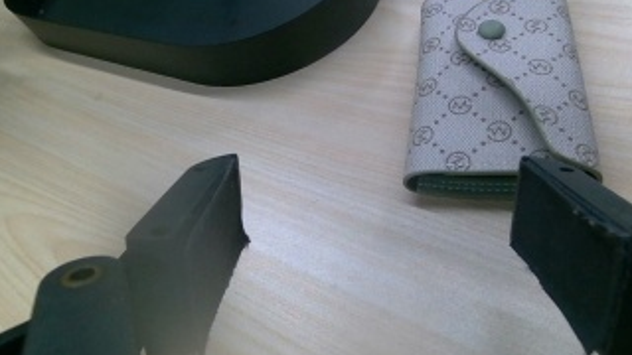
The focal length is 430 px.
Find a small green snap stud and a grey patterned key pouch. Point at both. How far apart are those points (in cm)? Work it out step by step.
Small green snap stud: at (492, 30), depth: about 17.1 cm
Grey patterned key pouch: at (500, 109), depth: about 15.7 cm
Offset across the image: about 3.3 cm
Depth offset = 17.1 - 15.7 = 1.4 cm
Total distance = sqrt(offset across the image^2 + depth offset^2) = sqrt(3.3^2 + 1.4^2) = 3.6 cm
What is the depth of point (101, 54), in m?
0.27
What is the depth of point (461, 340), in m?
0.14
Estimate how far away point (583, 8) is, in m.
0.21
